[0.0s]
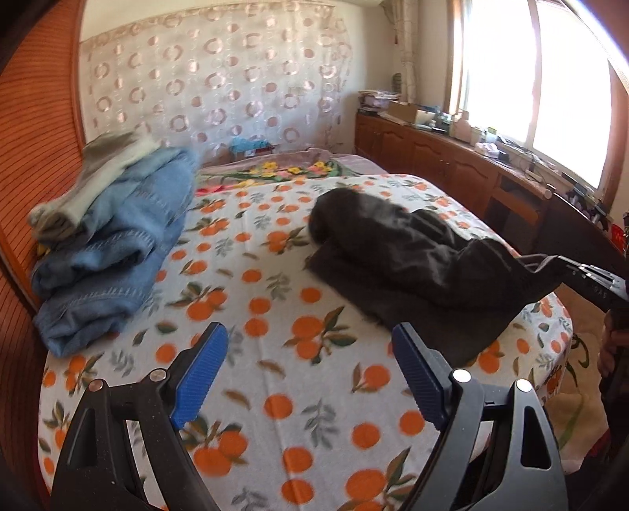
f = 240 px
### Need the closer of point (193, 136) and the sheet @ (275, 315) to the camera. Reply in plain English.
The closer one is the sheet @ (275, 315).

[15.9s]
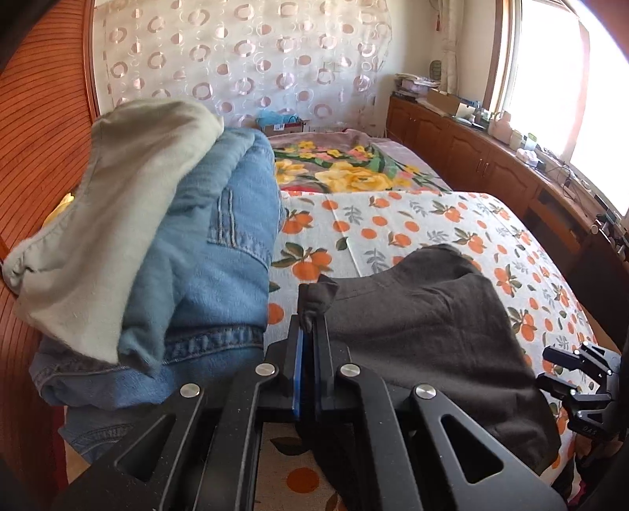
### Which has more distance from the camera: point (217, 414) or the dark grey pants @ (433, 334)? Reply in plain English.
The dark grey pants @ (433, 334) sits farther back.

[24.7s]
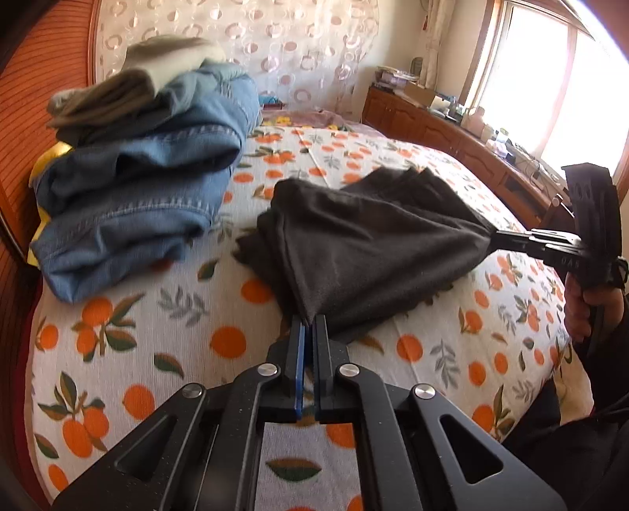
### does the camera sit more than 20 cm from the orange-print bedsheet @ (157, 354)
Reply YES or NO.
NO

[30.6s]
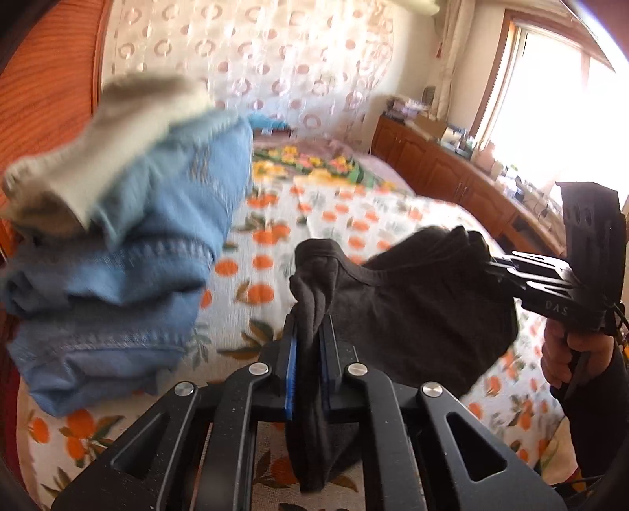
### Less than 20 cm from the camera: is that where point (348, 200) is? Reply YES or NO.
NO

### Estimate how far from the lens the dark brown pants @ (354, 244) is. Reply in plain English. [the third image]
It's 16.3 cm away.

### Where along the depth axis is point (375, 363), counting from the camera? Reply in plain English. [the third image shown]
The depth is 13.8 cm.

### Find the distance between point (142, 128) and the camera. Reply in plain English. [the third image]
I'd say 10.8 cm.

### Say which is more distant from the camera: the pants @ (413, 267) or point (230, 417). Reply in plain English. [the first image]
It's the pants @ (413, 267).

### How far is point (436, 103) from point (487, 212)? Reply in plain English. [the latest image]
approx 117.6 cm

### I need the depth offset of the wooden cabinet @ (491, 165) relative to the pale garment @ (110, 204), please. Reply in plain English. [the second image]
By about 100.2 cm.

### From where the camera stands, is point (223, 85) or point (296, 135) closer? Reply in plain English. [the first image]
Pretty sure it's point (223, 85).

